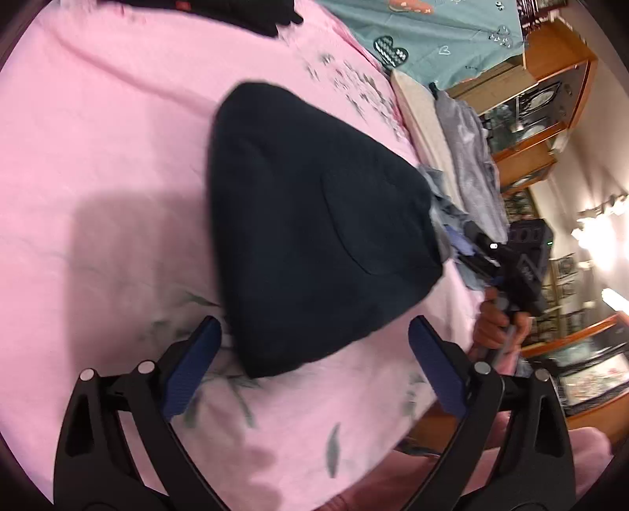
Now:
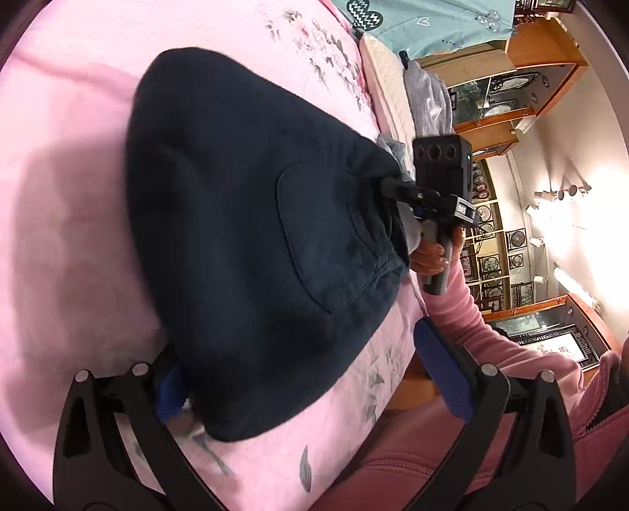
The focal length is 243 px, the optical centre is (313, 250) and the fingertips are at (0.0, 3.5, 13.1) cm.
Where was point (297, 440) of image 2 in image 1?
[329, 412]
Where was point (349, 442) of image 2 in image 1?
[384, 434]
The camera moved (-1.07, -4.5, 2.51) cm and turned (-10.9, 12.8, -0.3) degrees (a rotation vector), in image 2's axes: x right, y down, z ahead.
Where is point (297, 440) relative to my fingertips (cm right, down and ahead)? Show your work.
Match in image 1: (329, 412)
Lens distortion: too large to triangulate
Depth ≈ 12.0 cm
Right of the camera ≈ -1.0 cm
Down from the camera ≈ 12.1 cm
From the fingertips = (right, down, depth) − fingertips = (-1.0, 12.1, 12.0) − (0.0, 3.5, 13.1) = (-1.0, 8.6, -1.1) cm
Would closing now pinch that exact spot? no
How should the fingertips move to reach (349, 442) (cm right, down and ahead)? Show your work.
Match in image 1: (384, 434)
Lens distortion: too large to triangulate
Depth ≈ 15.5 cm
Right of the camera ≈ 3.0 cm
Down from the camera ≈ 16.1 cm
From the fingertips = (right, down, depth) − fingertips = (3.0, 16.1, 15.5) − (0.0, 3.5, 13.1) = (3.0, 12.6, 2.4) cm
Would closing now pinch that exact spot? no
